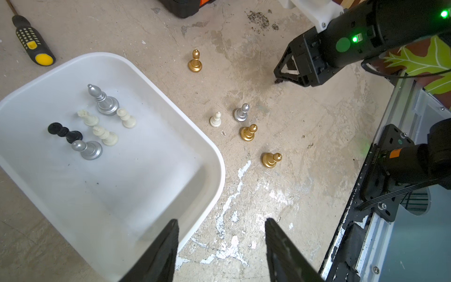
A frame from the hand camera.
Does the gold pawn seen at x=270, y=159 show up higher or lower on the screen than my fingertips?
Higher
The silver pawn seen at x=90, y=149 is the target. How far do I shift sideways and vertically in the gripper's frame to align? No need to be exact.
Left by 18cm, down by 2cm
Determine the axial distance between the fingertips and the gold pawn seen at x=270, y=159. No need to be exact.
16cm
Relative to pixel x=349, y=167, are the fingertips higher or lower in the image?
Lower
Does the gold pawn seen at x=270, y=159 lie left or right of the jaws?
Right
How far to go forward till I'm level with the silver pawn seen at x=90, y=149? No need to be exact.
12cm
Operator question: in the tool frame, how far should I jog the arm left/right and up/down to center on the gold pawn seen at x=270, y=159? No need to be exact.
Right by 8cm, down by 6cm
